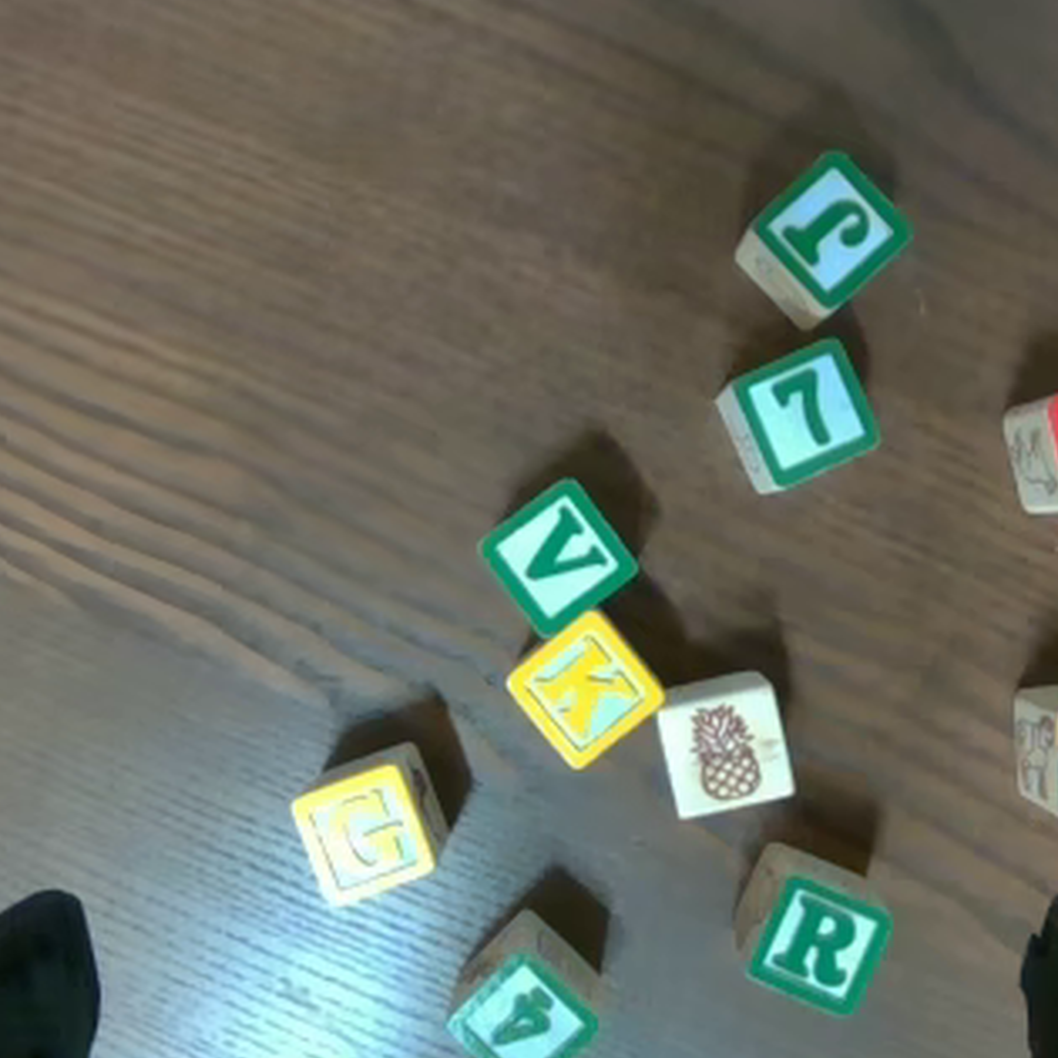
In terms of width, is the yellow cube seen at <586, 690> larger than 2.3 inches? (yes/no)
No
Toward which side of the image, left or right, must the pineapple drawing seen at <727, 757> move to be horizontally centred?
Left
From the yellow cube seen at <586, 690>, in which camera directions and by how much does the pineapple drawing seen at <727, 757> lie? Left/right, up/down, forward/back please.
1.4 inches right, 0.7 inches down, 0.0 inches back
